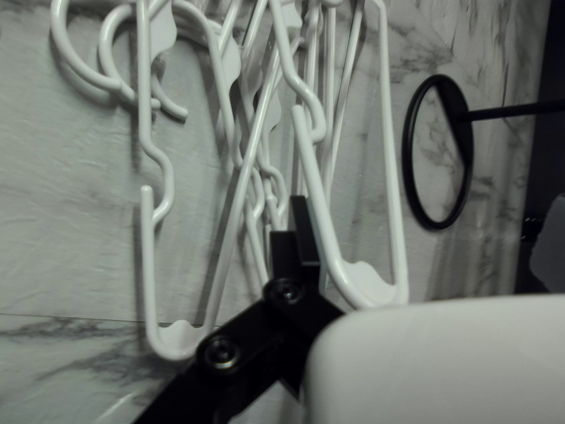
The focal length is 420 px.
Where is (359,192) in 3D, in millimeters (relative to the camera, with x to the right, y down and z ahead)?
(63, -16, 351)

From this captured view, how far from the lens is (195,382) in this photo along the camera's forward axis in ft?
0.29

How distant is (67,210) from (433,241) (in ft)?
1.35

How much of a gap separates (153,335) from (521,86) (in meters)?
0.76

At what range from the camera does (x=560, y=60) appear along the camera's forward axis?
81.3 centimetres

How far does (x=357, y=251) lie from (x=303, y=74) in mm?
152

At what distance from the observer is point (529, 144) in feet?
2.54

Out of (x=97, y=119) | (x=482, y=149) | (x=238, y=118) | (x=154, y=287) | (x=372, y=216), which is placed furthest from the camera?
(x=482, y=149)

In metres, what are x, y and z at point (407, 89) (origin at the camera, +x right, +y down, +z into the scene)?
(0.118, -0.117, 0.408)

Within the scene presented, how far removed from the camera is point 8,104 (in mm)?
148

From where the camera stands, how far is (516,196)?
742 mm

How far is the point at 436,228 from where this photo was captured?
46.6 centimetres

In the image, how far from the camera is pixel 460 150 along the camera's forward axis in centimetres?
51.3

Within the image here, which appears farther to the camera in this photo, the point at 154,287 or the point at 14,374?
the point at 154,287

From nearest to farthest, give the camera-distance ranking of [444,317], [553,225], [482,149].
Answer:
[444,317]
[553,225]
[482,149]

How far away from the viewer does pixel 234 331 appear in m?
0.10

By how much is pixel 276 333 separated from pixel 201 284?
13.6cm

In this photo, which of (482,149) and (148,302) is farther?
(482,149)

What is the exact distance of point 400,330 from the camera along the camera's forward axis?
74 millimetres

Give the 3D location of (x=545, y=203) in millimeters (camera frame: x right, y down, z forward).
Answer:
(469, -16, 784)

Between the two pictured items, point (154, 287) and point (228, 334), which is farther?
point (154, 287)

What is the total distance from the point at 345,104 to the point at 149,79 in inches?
7.06

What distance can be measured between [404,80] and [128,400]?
0.35m
